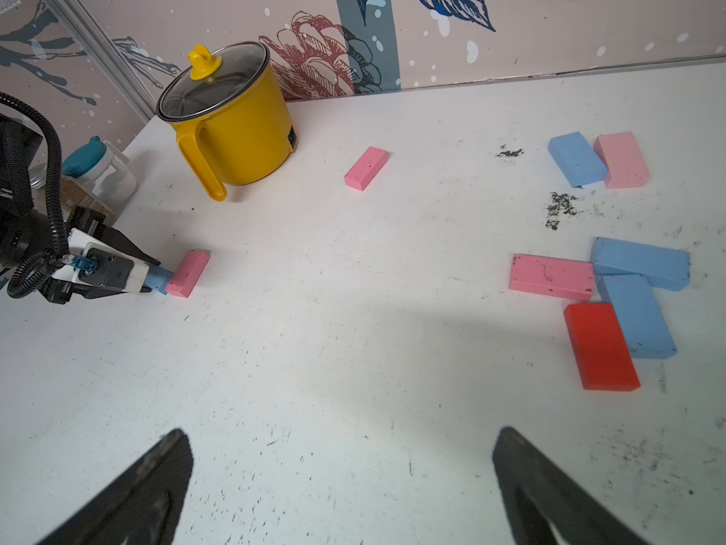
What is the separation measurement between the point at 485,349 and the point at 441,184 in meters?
0.193

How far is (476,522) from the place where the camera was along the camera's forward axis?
0.712ft

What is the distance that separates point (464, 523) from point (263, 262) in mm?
309

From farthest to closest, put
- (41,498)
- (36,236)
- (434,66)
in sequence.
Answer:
(434,66), (41,498), (36,236)

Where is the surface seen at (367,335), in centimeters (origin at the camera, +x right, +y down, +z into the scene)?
(0.4, 5.7, 30.2)

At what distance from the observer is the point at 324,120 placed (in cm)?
51.1

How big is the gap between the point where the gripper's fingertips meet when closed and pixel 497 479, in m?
0.049

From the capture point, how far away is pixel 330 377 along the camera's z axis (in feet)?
0.947

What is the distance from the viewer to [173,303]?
0.380 meters

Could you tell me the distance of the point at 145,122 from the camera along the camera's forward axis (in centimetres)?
73.7

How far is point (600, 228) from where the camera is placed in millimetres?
306

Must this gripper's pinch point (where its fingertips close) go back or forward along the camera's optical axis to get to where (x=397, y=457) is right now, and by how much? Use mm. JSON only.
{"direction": "forward", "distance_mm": 150}

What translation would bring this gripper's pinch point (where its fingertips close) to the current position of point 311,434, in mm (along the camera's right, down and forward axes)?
(-40, 82, 171)

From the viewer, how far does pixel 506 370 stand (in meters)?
0.262

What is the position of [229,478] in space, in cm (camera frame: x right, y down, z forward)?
(-11.7, 16.8, 26.2)

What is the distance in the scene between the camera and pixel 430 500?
0.748ft

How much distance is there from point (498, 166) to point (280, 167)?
31.0 centimetres

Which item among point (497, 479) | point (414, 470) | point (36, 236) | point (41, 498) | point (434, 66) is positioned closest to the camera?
point (497, 479)

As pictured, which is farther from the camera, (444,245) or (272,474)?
(444,245)

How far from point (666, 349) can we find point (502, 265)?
12.4 centimetres

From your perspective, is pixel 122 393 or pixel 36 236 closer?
pixel 36 236

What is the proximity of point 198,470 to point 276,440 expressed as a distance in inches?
3.06

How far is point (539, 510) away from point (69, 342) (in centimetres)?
54.0

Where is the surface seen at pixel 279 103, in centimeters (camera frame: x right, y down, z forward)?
(-12.2, -22.8, 43.1)

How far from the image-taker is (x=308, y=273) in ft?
1.170

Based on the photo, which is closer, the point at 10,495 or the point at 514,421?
the point at 514,421

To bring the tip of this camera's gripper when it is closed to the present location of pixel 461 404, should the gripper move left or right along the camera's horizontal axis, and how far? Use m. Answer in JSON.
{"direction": "right", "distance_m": 0.085}
